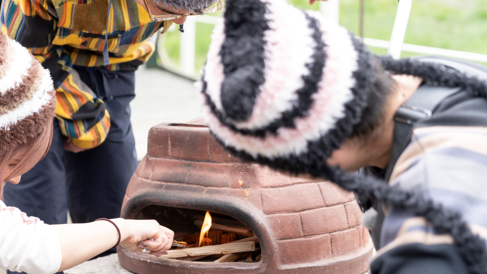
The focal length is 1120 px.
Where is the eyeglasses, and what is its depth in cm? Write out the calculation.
Location: (180, 14)
Endpoints: (147, 13), (221, 8)
Apparent span = √((221 - 147)² + (13 - 8)²) = 74 px
Actual span ≈ 13.3 cm
Depth = focal length · actual span / apparent span = 1120 · 13.3 / 74 = 201.3 cm
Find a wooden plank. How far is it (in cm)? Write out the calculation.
Location: (214, 249)
Endpoints: (164, 256), (255, 244)
Apparent span = √((255 - 164)² + (256 - 244)²) = 92 px
Actual span ≈ 17.1 cm
Depth = focal length · actual span / apparent span = 1120 · 17.1 / 92 = 208.2 cm
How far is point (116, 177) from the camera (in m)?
2.348
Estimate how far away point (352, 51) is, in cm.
144.1
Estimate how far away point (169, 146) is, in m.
2.046
